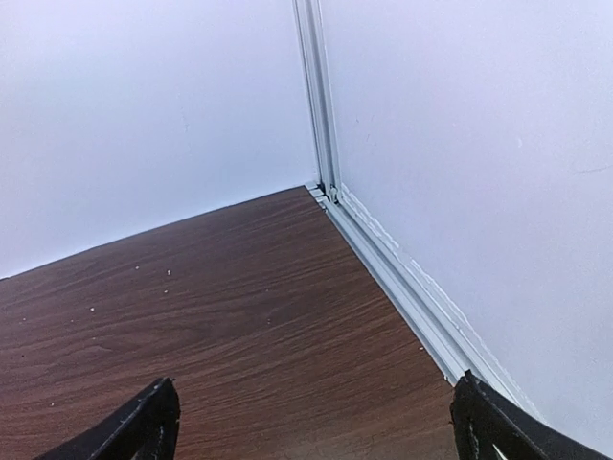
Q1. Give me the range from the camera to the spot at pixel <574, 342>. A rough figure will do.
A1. 155 millimeters.

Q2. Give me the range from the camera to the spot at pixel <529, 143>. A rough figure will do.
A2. 166 millimeters.

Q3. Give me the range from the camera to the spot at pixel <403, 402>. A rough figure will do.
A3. 208 millimeters.

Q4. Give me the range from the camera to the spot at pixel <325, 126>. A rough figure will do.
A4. 495 millimeters.

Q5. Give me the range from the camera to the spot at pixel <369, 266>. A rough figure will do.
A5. 345 millimeters.

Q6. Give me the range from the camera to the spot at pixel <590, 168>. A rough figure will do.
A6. 127 millimeters.

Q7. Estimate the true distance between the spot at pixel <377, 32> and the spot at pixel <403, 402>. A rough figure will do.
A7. 338 millimeters.

